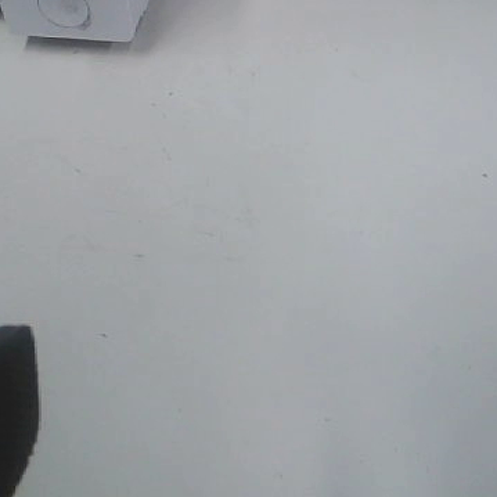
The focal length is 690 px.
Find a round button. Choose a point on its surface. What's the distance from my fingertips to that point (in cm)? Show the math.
Where the fingertips would meet: pixel (284, 374), depth ≈ 12.0 cm
Round button: pixel (62, 4), depth ≈ 49.8 cm
Ahead = object depth - fingertip depth = 49.8 - 12.0 = 37.8 cm
Right of the fingertips ≈ -15.7 cm
Down from the fingertips ≈ -16.7 cm
Total distance = √(ahead² + right² + down²) = √(37.8² + (-15.7)² + (-16.7)²) = 44.2 cm
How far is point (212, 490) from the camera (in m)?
0.34
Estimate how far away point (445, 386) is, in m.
0.38
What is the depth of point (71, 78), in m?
0.53
